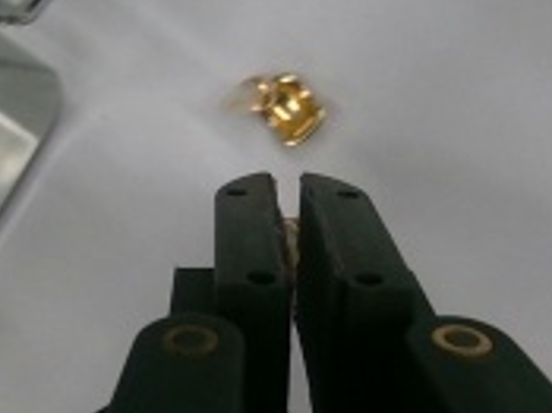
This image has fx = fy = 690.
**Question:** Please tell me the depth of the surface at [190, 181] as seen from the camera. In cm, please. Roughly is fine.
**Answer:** 13 cm

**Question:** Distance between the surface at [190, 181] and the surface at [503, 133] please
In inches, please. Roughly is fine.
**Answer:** 2 in

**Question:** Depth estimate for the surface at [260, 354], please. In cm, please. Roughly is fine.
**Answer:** 8 cm

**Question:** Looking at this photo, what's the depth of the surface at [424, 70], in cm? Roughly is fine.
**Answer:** 13 cm

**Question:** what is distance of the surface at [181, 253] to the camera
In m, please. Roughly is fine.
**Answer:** 0.14 m

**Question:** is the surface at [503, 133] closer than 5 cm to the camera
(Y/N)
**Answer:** N

